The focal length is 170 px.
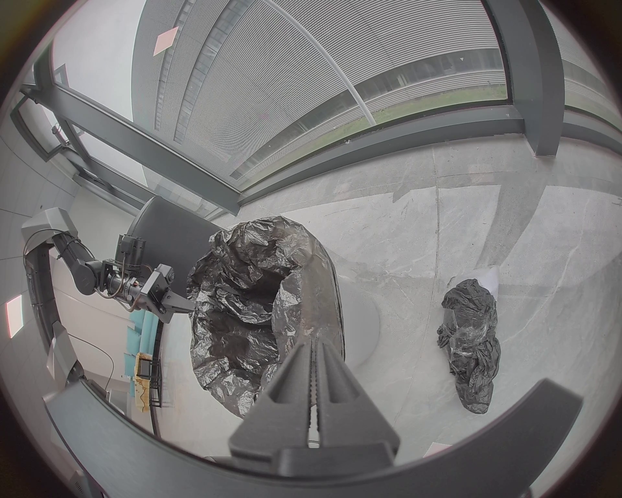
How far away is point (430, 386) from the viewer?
189 millimetres

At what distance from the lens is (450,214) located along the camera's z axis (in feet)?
0.89

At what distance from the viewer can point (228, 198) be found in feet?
3.45

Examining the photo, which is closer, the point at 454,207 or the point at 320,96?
the point at 454,207

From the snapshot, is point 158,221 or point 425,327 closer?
point 425,327

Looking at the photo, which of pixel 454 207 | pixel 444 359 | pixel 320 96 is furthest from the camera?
pixel 320 96

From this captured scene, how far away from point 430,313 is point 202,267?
1.257 ft

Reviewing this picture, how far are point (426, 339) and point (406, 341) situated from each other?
37mm

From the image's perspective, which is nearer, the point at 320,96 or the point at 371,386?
the point at 371,386

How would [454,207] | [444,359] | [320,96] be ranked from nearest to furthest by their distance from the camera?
[444,359], [454,207], [320,96]

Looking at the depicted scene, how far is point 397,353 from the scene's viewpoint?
252 mm

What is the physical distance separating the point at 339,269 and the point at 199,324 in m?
0.31

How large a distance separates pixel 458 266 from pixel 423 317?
10.9 centimetres

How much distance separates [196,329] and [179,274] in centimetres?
26.7

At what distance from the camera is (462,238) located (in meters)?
0.24

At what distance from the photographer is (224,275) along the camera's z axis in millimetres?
222

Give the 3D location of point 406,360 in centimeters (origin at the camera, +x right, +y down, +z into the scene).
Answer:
(16.8, 19.3, 23.7)

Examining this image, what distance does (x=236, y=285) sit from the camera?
0.23m

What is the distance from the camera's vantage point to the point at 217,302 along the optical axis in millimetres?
222

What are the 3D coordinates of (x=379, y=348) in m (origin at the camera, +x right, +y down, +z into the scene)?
(0.130, 0.186, 0.275)

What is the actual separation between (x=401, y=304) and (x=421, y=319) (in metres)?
0.05

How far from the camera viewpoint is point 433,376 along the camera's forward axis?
19.4cm

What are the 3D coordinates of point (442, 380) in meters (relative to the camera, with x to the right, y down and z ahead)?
(0.212, 0.209, 0.181)
